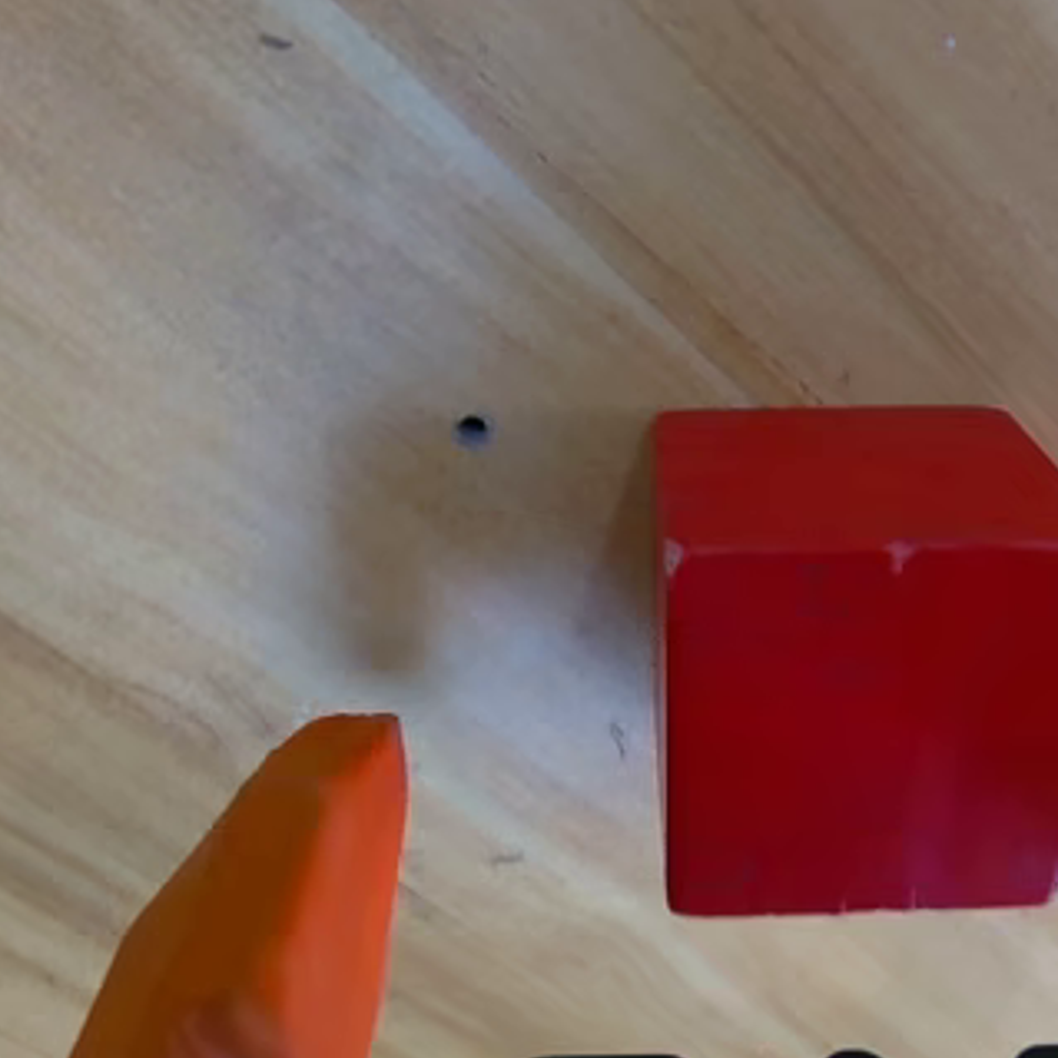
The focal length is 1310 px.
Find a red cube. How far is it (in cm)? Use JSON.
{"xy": [883, 578], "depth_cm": 11.2}
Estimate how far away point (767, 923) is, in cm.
18.2
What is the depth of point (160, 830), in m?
0.17
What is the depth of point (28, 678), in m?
0.16
